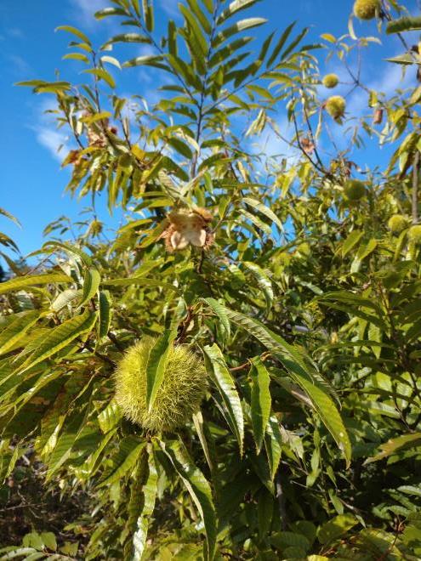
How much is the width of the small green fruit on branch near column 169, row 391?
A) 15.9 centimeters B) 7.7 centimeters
B
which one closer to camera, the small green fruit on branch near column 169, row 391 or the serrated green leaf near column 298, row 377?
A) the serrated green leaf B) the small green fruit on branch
A
